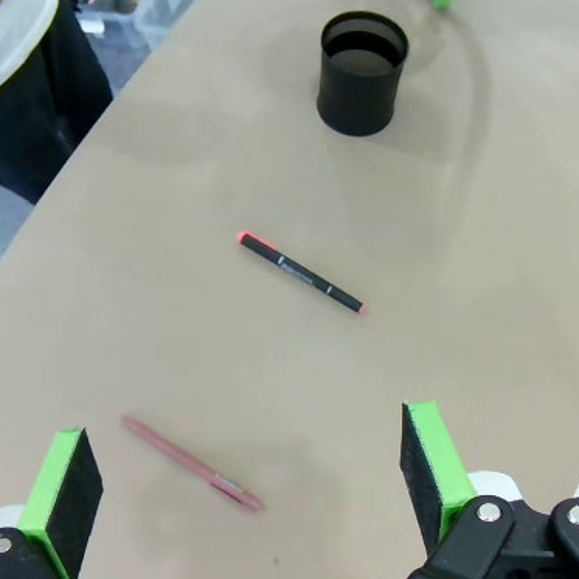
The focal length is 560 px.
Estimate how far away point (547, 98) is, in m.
0.56
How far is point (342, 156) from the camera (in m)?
0.56
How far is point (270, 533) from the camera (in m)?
0.44
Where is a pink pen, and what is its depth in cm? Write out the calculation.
Location: (191, 461)
Opposite edges: (123, 419), (261, 509)
Size in pixels = sqrt((261 - 123)**2 + (509 - 419)**2) = 165 px
Real size ~ 14.4 cm
Depth = focal length * real size / size in pixels = 560 * 14.4 / 165 = 48.9 cm
